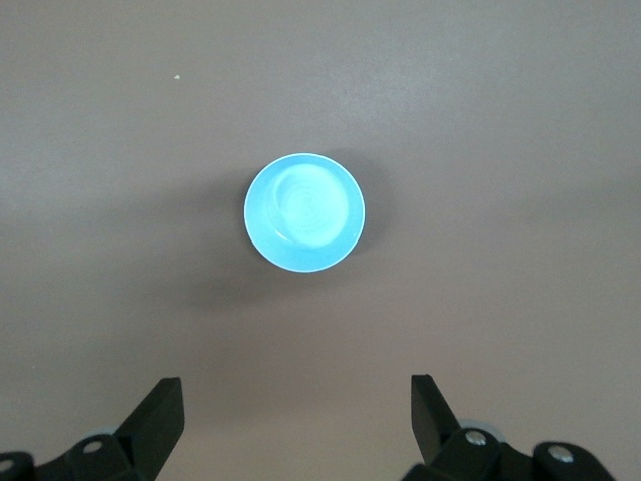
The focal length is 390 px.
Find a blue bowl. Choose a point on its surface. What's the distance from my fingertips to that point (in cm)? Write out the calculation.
Where the fingertips would meet: pixel (297, 383), depth ≈ 16.4 cm
Blue bowl: pixel (303, 202), depth ≈ 42.6 cm
Ahead = object depth - fingertip depth = 42.6 - 16.4 = 26.2 cm
Right of the fingertips ≈ -1.0 cm
Down from the fingertips ≈ -10.3 cm
Distance = sqrt(ahead^2 + right^2 + down^2) = sqrt(26.2^2 + (-1.0)^2 + (-10.3)^2) = 28.2 cm
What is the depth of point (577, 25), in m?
0.385
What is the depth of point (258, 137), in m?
0.411
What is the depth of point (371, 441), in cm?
51.1
